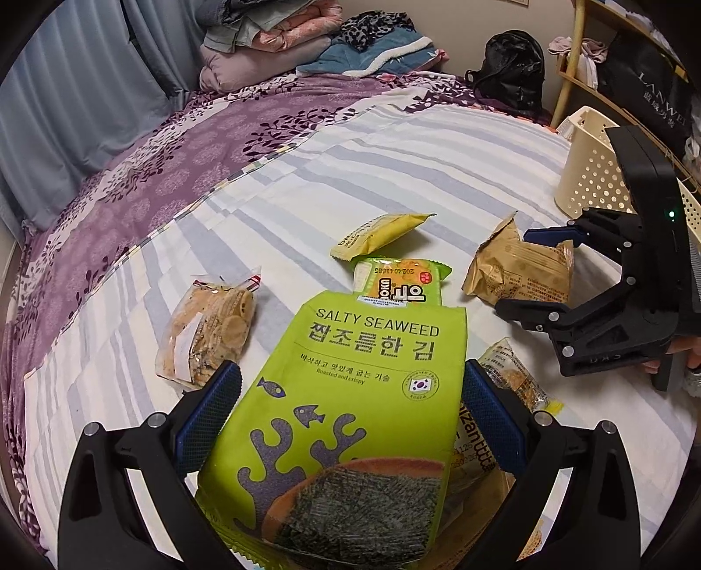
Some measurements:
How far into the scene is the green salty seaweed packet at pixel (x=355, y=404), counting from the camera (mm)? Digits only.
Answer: 96
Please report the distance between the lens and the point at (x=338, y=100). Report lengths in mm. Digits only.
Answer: 640
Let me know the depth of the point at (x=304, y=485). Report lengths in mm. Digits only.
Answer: 71
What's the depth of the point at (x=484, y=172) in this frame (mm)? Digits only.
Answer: 268
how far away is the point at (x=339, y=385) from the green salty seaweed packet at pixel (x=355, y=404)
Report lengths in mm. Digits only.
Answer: 11
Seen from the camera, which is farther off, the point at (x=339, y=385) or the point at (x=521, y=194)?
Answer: point at (x=521, y=194)
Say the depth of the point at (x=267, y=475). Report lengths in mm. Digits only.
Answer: 73
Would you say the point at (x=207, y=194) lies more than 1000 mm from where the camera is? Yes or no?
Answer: No.
